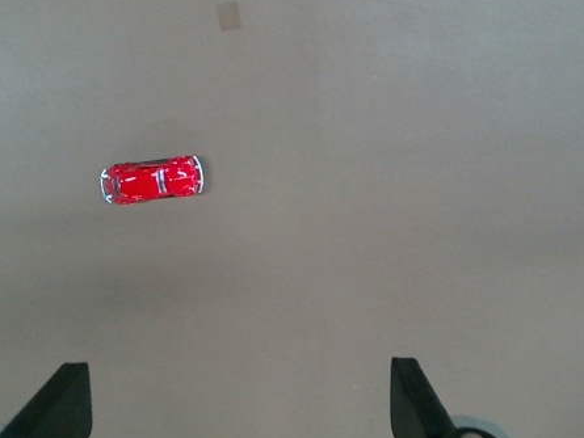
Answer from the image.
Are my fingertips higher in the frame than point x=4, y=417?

yes

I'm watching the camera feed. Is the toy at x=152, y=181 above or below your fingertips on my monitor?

above

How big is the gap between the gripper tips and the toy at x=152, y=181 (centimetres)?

42.8

